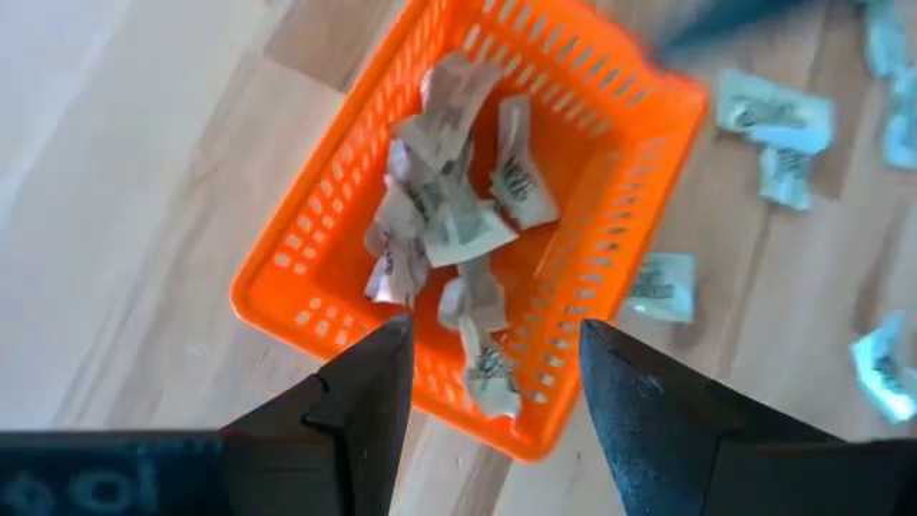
- How far must the end effector travel sideways and vertically to aim directly at the basket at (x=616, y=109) (inches)? Format: JSON Positive means right and down.
- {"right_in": 2, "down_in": -2}
- The Truvia sachet at (x=661, y=298) within 10 inches of the fingers' ends? Format: JSON
- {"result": true}
- Along the tool's pointing axis, how far past the tip is the basket (inches)? Format: JSON
- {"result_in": 5}
